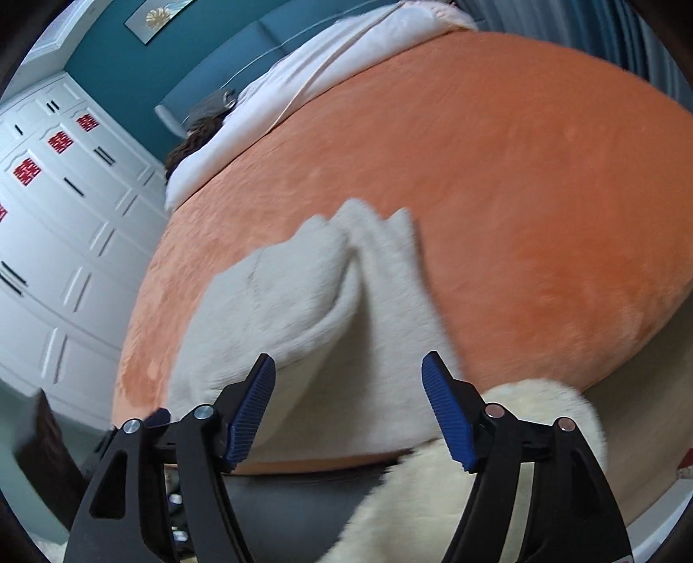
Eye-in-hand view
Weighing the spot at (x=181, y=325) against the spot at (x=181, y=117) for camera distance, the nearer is the spot at (x=181, y=325).
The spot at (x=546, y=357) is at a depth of 6 inches.
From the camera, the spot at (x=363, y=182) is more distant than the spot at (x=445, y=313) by 6 inches.
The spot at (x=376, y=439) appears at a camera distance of 7 inches.
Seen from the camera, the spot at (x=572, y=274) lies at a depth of 6 inches.
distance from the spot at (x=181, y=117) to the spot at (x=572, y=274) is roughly 88 inches
